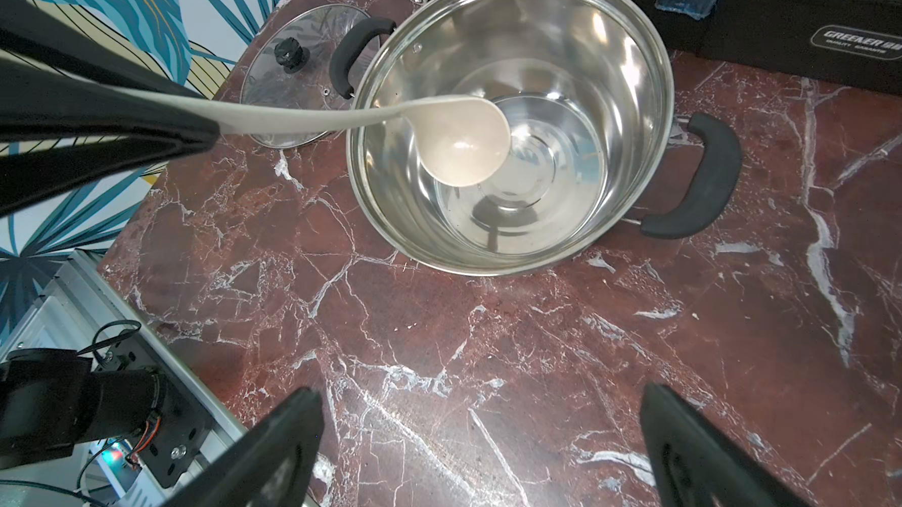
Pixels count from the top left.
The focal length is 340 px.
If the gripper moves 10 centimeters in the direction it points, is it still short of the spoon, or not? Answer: Yes.
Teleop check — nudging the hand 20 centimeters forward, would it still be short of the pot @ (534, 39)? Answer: Yes.
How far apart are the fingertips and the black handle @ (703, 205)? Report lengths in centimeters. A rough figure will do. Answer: It's 18 centimeters.
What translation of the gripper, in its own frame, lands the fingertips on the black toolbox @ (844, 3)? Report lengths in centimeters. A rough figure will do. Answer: The hand-frame displacement from the fingertips to the black toolbox @ (844, 3) is 27 centimeters to the right, 10 centimeters up and 22 centimeters forward.
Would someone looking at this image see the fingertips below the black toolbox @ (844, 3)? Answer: Yes.
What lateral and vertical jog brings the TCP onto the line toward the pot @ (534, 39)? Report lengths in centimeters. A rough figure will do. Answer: Shift it 5 centimeters to the right and 8 centimeters up.
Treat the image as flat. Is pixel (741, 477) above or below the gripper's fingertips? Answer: In the image, pixel (741, 477) is below the gripper's fingertips.
